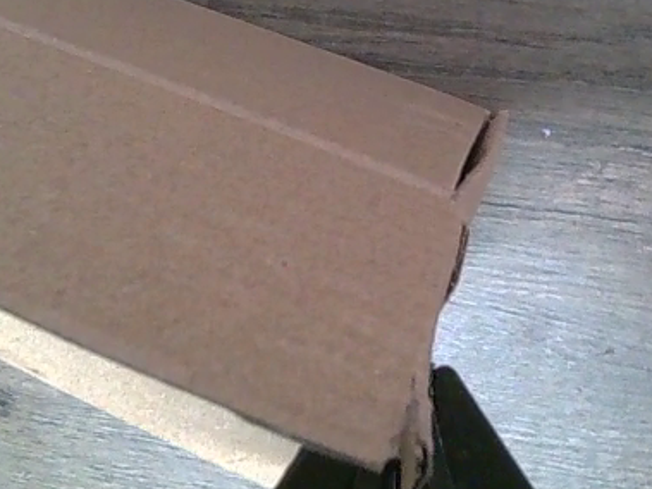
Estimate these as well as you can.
- Is the gripper lined up with the cardboard near <231, 207> to within 2.1 cm? (yes/no)
= no
